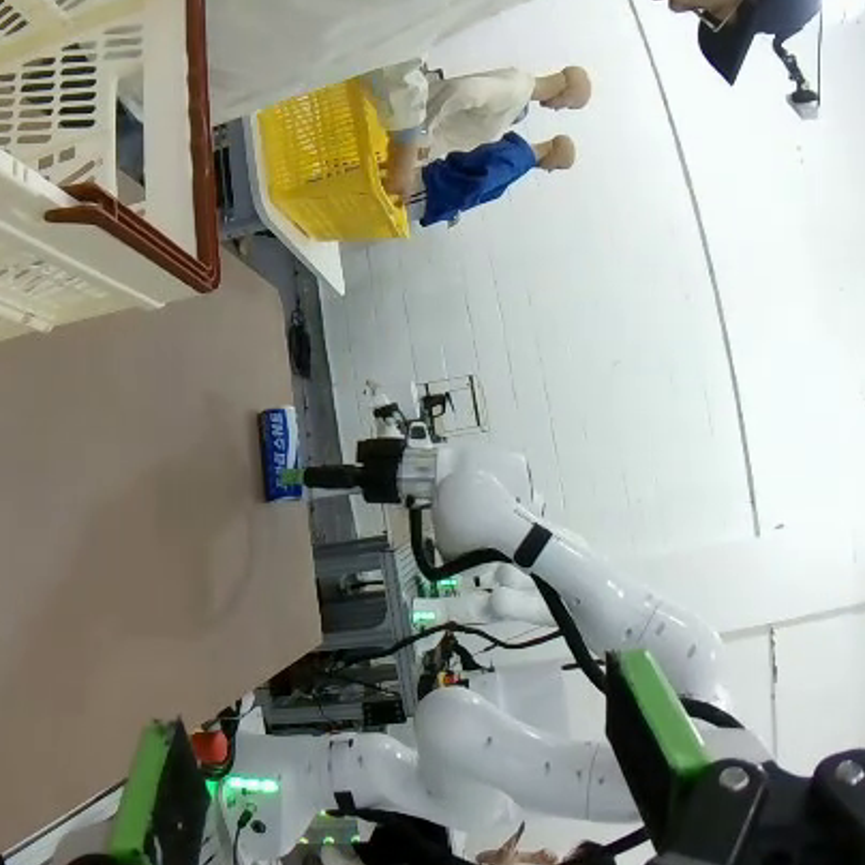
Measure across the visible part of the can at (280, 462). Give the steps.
Actual size: about 12.9 cm
Edges: (276, 410), (284, 499)
Size in pixels = sqrt((284 - 276)^2 + (499 - 410)^2) = 89 px
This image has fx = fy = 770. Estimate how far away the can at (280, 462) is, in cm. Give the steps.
Distance = focal length * actual size / size in pixels = 770 * 12.9 / 89 = 111.6 cm
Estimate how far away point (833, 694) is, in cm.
408.6
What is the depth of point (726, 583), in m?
4.323
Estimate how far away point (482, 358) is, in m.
4.777
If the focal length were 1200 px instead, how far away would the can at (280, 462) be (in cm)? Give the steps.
Distance = focal length * actual size / size in pixels = 1200 * 12.9 / 89 = 173.9 cm
